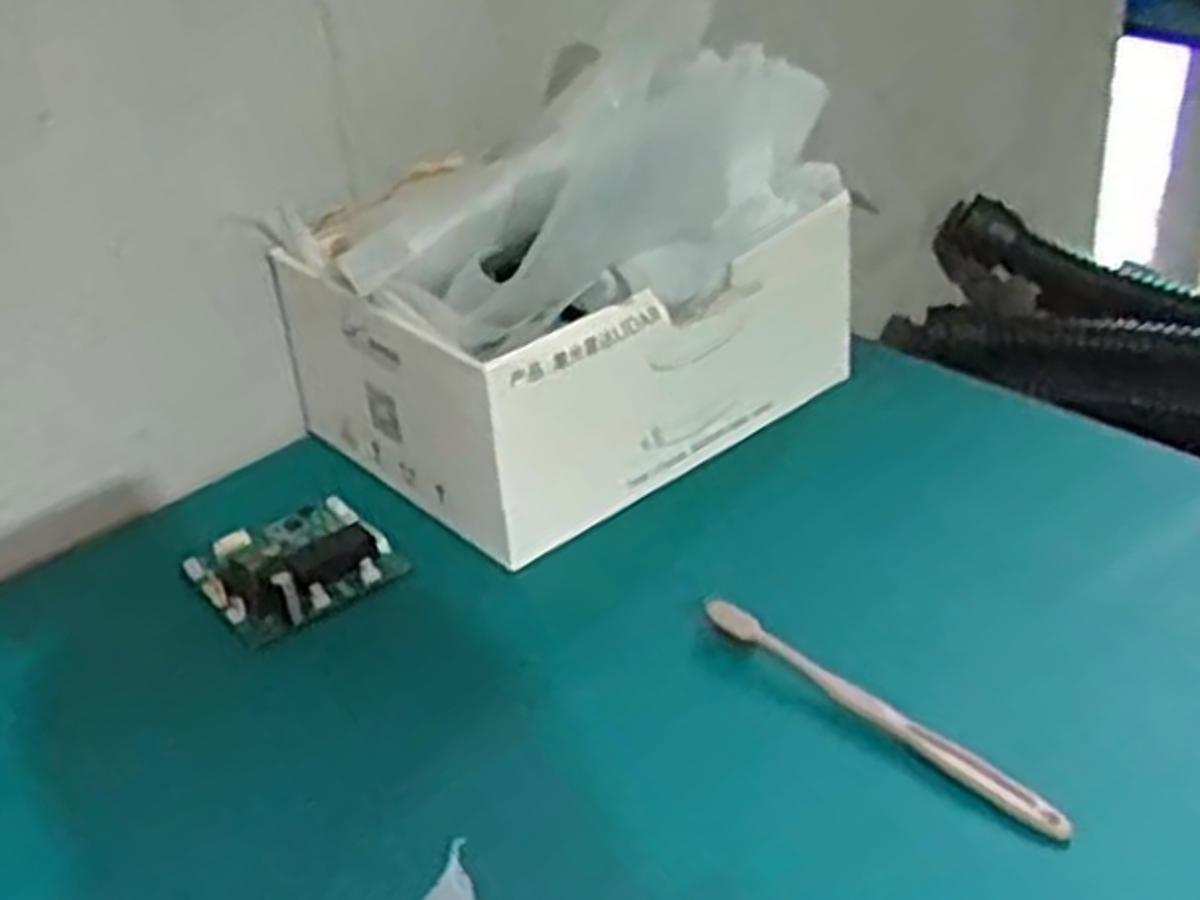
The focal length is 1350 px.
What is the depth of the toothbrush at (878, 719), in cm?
56.3
